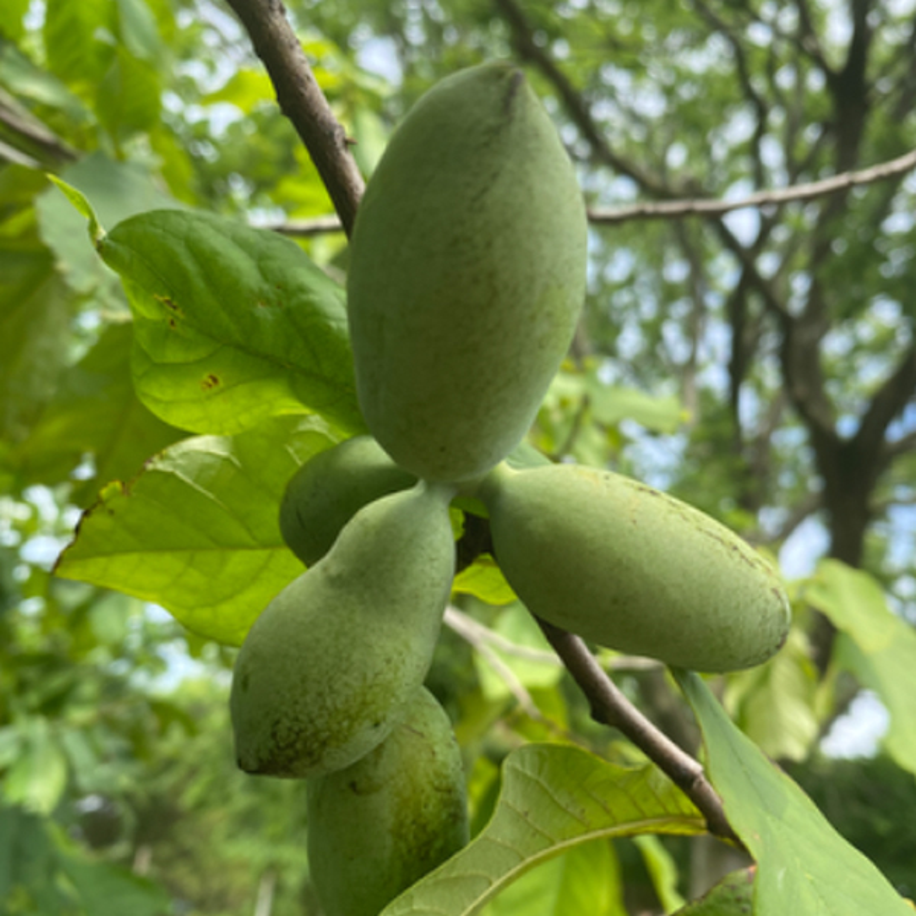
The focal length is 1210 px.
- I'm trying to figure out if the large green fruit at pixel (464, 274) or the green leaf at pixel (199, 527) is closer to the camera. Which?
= large green fruit
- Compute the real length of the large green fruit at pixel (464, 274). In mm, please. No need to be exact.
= 85
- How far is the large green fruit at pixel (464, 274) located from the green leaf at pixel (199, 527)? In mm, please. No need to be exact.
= 147
